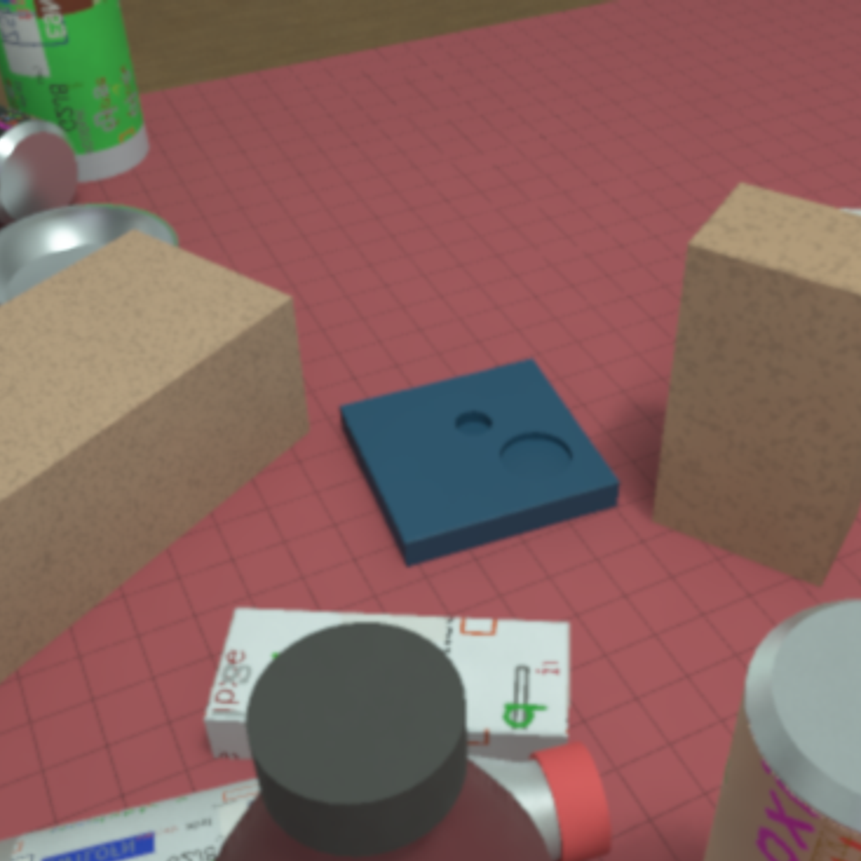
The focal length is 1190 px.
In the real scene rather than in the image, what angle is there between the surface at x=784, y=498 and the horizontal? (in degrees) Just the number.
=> 90
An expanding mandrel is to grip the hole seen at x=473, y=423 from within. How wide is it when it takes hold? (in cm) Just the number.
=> 1.4
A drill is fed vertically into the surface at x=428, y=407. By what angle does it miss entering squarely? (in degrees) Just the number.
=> 0
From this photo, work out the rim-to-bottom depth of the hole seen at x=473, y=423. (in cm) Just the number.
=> 0.6
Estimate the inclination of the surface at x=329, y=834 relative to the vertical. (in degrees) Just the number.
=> 0
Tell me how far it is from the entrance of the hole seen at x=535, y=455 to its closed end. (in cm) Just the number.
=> 0.4
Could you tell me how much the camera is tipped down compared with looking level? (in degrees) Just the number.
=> 41
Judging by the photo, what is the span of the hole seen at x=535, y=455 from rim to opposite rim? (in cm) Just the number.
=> 2.7
